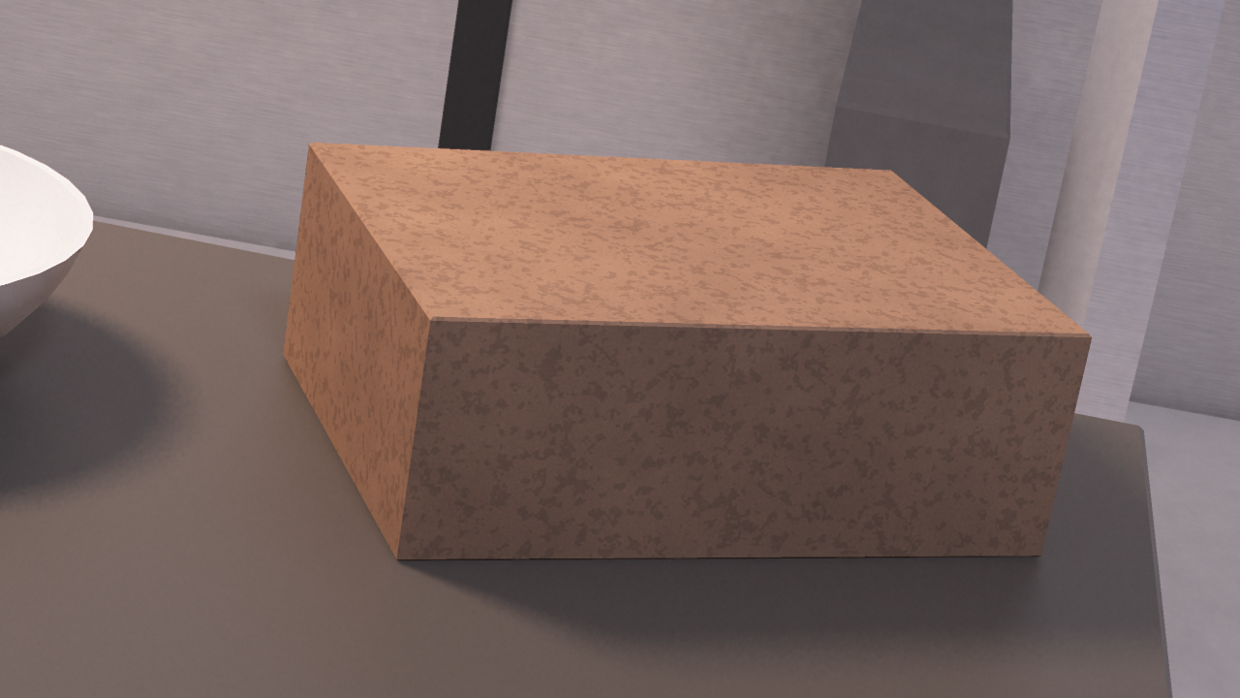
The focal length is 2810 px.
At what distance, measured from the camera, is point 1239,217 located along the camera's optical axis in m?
2.933

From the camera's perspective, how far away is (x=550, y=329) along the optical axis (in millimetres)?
714

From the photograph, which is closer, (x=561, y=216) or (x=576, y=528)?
(x=576, y=528)

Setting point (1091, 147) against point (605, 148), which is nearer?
point (1091, 147)

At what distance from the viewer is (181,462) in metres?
0.763

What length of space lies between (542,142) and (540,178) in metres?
2.159

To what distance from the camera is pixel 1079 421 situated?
0.899 metres

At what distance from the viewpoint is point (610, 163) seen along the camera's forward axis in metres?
0.846

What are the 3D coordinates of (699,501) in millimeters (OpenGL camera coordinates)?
(21, -41, -749)

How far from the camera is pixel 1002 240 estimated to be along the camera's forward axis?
296.5cm

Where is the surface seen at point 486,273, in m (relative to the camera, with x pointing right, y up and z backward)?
(-0.035, 0.020, -0.738)

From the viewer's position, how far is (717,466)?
747 mm

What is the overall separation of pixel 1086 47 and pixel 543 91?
564 mm

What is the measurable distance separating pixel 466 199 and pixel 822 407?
12.1 cm

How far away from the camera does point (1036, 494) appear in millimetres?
784

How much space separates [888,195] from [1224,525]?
76.78 inches

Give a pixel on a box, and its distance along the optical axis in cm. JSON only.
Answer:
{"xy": [671, 360], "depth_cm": 72.9}

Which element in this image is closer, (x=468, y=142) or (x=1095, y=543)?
(x=1095, y=543)
